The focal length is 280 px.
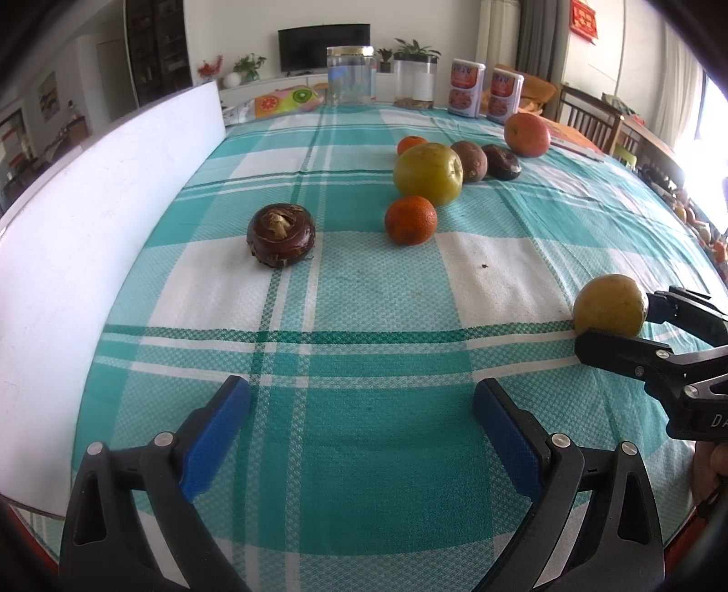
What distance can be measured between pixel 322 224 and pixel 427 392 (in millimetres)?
129

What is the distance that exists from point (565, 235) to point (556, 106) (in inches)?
97.59

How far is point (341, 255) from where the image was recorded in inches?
6.50

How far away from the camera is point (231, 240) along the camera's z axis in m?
0.176

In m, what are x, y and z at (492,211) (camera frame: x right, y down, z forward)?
(0.107, -0.073, 0.203)

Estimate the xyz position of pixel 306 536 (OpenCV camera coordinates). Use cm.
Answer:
(-2.0, 8.6, 7.4)

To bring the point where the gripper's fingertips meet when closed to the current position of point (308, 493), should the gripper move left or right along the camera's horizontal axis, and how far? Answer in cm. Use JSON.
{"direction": "left", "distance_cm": 1.9}

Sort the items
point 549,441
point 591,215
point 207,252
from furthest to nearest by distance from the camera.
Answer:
point 591,215
point 207,252
point 549,441

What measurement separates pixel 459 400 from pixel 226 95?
3127mm

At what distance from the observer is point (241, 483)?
86 millimetres

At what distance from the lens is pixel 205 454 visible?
6.6 centimetres

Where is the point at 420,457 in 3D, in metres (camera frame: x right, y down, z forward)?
(0.023, 0.060, 0.095)

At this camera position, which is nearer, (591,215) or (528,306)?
(528,306)

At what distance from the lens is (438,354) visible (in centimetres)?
12.4

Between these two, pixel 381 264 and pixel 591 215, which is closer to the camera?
pixel 381 264

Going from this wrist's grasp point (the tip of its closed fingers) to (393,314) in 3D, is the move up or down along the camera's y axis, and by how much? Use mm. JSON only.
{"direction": "up", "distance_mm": 28}

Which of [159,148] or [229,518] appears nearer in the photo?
[229,518]

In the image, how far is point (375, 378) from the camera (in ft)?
0.386

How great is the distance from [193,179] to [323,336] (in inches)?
9.99

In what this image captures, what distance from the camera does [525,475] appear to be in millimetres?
61

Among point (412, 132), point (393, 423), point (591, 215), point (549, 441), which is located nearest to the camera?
point (549, 441)

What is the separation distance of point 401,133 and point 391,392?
1.100 ft

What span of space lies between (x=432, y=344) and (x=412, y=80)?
508mm

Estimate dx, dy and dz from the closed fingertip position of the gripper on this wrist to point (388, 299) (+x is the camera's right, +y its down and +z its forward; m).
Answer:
(0.015, -0.036, 0.014)

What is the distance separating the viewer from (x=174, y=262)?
16.4 centimetres

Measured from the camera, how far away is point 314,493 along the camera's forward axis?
0.086 meters

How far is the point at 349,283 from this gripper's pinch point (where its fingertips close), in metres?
0.050
